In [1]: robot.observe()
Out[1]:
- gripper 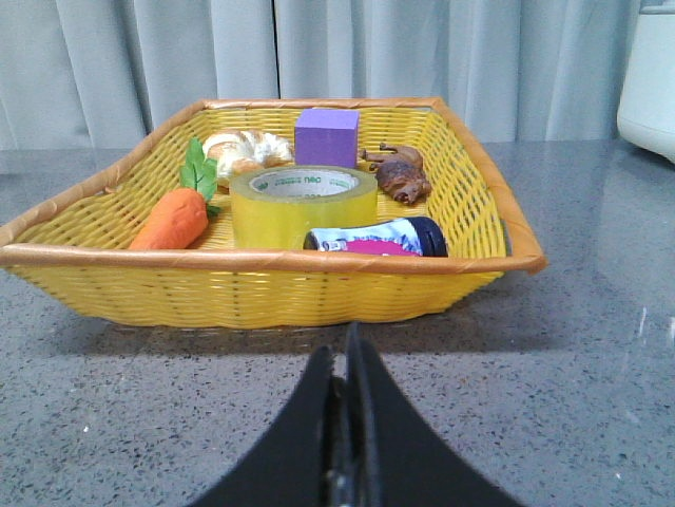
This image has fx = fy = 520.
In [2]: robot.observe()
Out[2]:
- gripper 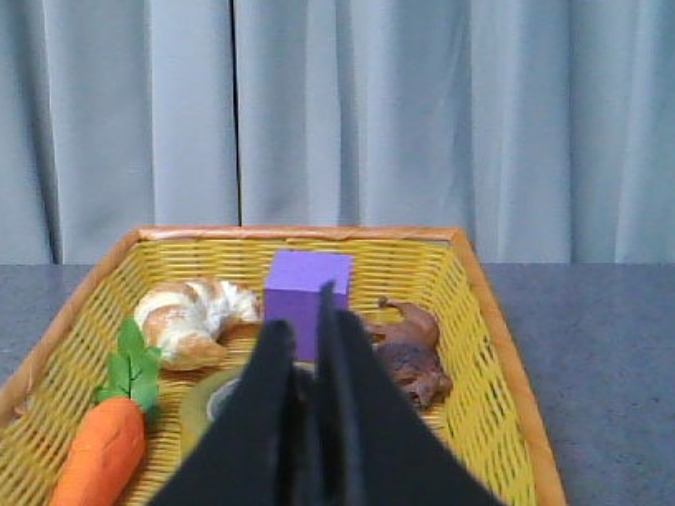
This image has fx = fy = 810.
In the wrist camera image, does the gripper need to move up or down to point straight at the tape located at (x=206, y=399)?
down

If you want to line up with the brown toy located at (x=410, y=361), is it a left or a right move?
right

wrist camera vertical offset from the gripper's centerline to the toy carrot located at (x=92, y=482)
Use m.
down by 0.239

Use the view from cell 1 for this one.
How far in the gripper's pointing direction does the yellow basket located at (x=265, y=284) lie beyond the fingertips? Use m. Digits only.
0.141

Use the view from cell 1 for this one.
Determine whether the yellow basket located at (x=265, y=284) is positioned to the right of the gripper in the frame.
Nope.

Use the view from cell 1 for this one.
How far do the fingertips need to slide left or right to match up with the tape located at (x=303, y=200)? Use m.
left by 0.025

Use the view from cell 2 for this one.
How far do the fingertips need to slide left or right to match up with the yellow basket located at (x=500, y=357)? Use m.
right by 0.114

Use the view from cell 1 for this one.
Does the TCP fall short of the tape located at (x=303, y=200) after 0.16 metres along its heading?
Yep.

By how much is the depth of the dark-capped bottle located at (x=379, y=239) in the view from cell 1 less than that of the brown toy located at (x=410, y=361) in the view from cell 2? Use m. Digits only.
0.243

